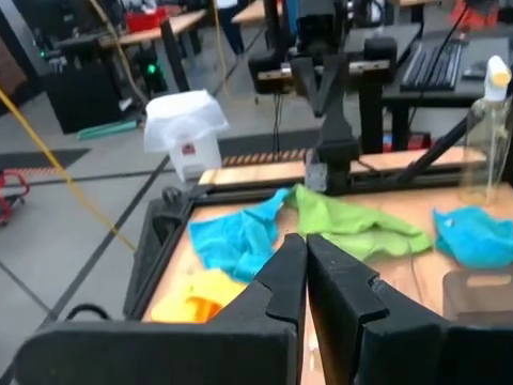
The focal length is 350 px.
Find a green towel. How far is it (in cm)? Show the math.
Pixel: (360, 229)
Endpoints: (298, 212), (420, 252)
Size in pixels = √((420 - 298)² + (252 - 212)²) = 128 px
Actual size ≈ 25.9 cm
Distance = focal length × actual size / size in pixels = 350 × 25.9 / 128 = 70.8 cm
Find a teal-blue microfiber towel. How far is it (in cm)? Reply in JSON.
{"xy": [477, 239], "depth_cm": 57.8}
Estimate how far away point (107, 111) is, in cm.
448.1
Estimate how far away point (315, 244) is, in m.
0.100
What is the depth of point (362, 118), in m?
1.175
